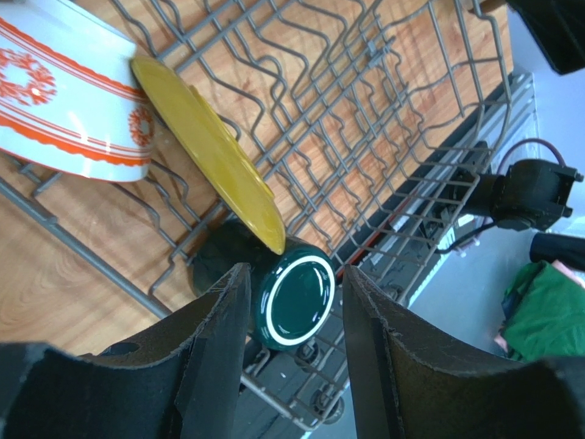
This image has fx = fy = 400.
**Where does the white bowl near (17,72) sit, left or right, with respect to the gripper?**
Left

**Figure out the distance from the fingertips to the dark teal mug near (294,278).**
14.0 cm

**Still short of the white bowl near (17,72) after the jaws advance 4.7 cm straight ahead? Return a boolean.**
True

